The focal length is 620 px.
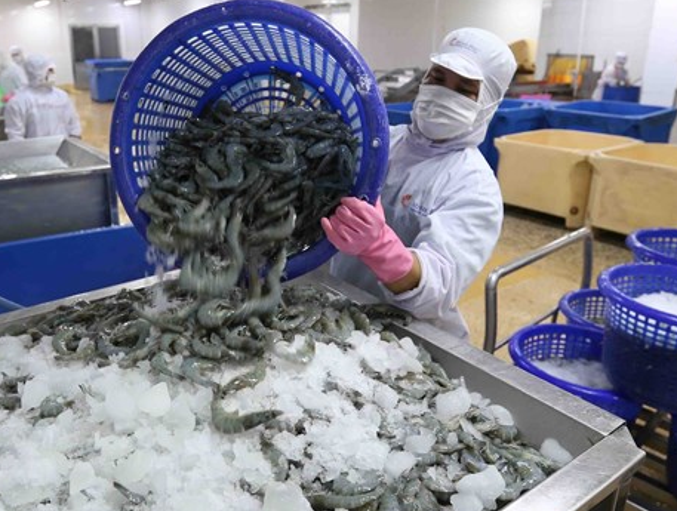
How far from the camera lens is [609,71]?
37.8 ft

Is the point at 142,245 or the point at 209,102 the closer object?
the point at 209,102

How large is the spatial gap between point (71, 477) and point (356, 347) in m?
0.73

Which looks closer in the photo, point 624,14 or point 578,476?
point 578,476

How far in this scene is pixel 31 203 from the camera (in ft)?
9.68

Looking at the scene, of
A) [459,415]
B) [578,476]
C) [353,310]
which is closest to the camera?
[578,476]

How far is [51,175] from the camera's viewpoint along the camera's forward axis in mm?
2946

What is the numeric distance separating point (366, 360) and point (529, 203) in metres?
5.58

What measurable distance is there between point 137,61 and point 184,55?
129 mm

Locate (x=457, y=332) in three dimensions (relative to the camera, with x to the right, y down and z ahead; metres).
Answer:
(0.40, 0.26, 2.09)

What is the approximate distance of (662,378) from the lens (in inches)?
88.3

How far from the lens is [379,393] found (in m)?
1.40

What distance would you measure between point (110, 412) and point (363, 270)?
3.63 ft

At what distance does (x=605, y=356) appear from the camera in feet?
8.07

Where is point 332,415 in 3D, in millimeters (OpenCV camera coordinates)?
(-13, 348, 1324)

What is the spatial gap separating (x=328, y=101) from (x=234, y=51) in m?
0.30

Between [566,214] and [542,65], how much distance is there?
27.4 feet

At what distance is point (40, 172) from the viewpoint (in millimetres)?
2973

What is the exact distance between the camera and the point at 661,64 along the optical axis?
9863 mm

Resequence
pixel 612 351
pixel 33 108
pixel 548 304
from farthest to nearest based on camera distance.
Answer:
pixel 33 108 > pixel 548 304 > pixel 612 351

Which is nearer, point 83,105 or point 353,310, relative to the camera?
point 353,310

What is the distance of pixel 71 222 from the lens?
3137 millimetres

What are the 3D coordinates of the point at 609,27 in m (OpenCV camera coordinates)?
(5.52, -4.64, 12.85)
